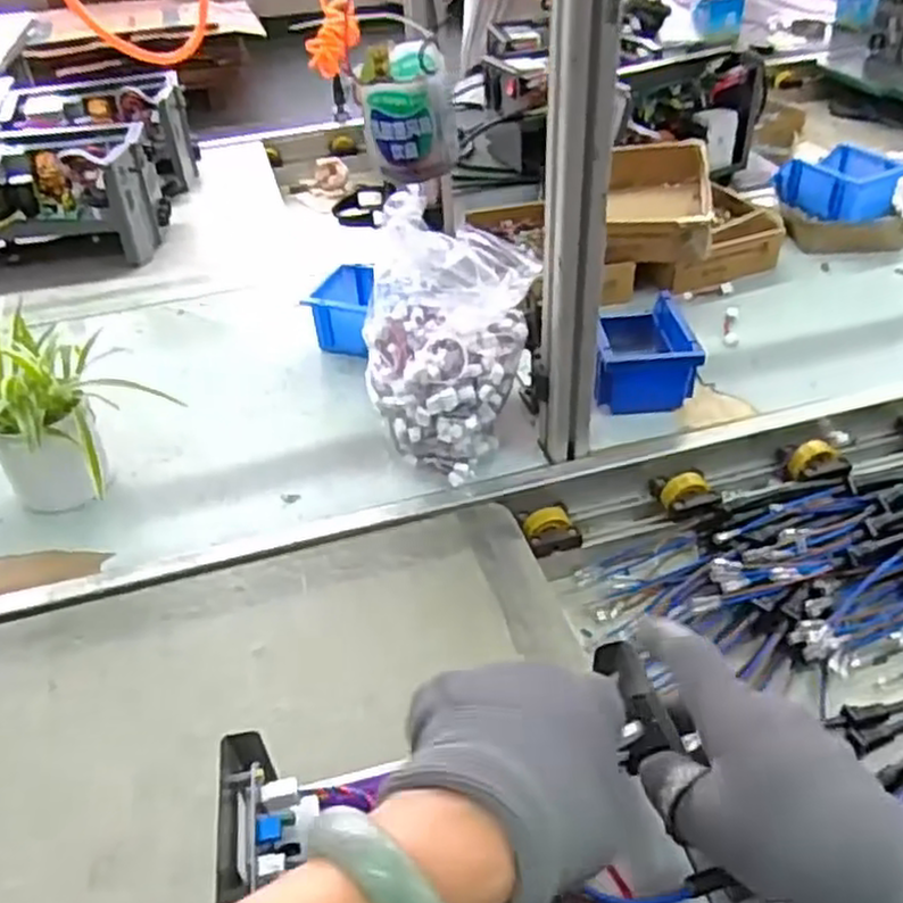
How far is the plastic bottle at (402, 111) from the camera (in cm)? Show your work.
Edge pixels: (400, 43), (417, 184)
Real size ≈ 9.6 cm
Size in the image = √((417 − 400)² + (184 − 43)²) = 142 px
Focal length ≈ 820 px
Depth = focal length × real size ÷ size in the image = 820 × 9.6 ÷ 142 = 55.4 cm
